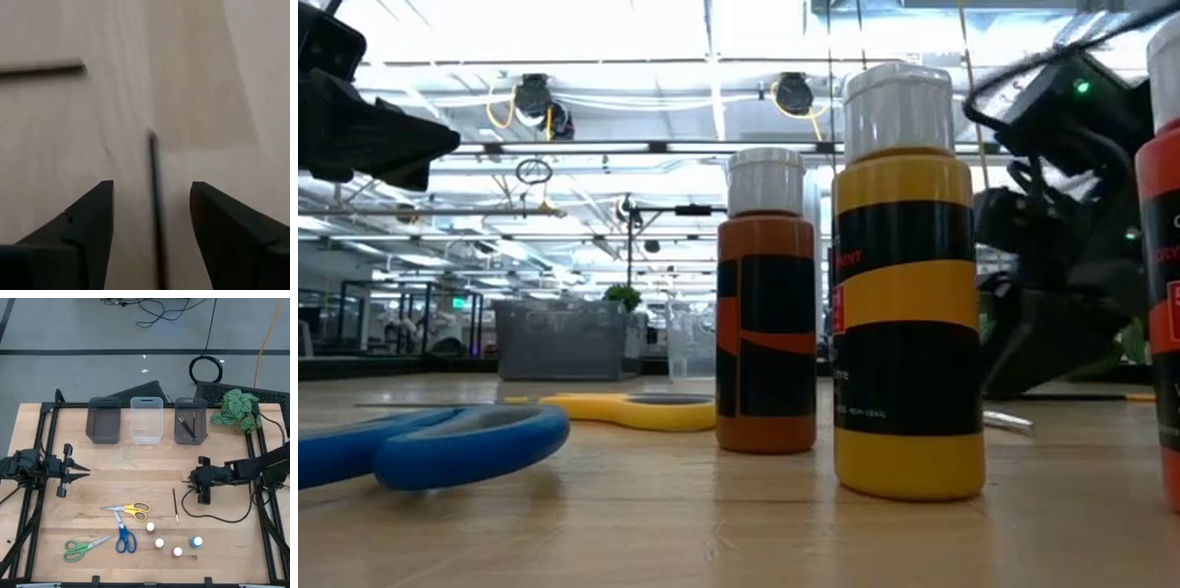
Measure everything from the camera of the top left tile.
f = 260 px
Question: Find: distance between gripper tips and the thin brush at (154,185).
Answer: Approximately 5 millimeters.

